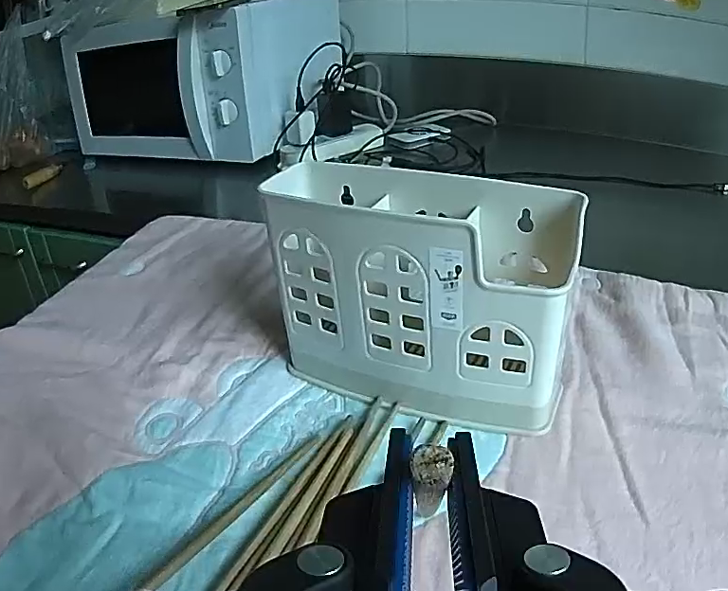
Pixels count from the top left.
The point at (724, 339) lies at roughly 16 inches from the camera.
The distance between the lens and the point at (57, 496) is 13 inches.
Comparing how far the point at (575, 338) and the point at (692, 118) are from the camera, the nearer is the point at (575, 338).
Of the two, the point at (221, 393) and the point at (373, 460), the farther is the point at (221, 393).
